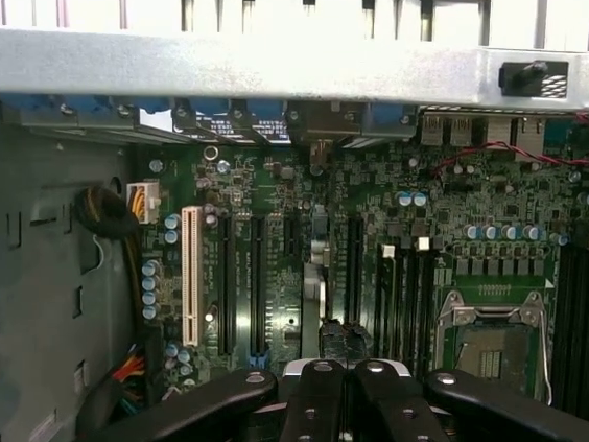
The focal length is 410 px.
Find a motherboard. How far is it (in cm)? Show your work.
Position in the image: (411, 253)
Endpoints: (142, 251), (560, 260)
Size in the image = sqrt((560 - 142)^2 + (260 - 251)^2) = 418 px
Real size: about 27.5 cm
Depth = focal length * real size / size in the image = 410 * 27.5 / 418 = 27.0 cm
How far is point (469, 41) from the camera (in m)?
0.28
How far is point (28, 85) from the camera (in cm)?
10.6
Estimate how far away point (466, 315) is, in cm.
27.0
